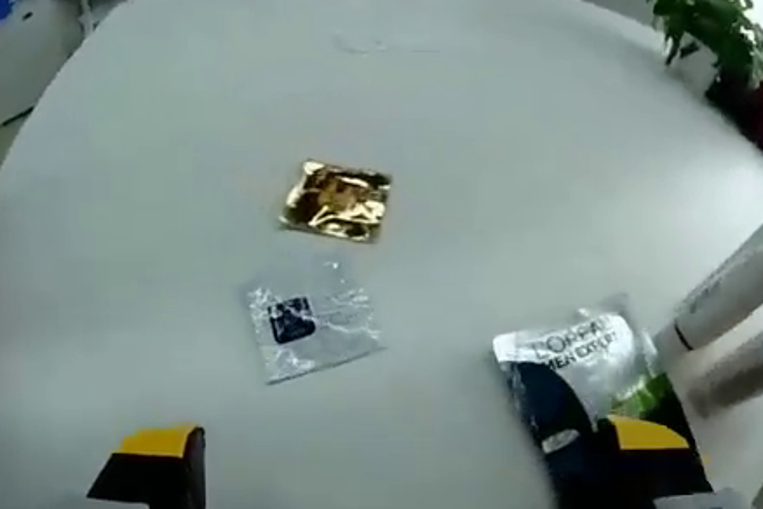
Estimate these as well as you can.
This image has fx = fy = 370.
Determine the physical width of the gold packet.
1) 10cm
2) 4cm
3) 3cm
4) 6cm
4
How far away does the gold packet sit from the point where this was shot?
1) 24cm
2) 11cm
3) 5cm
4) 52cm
1
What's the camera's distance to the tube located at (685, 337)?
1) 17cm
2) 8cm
1
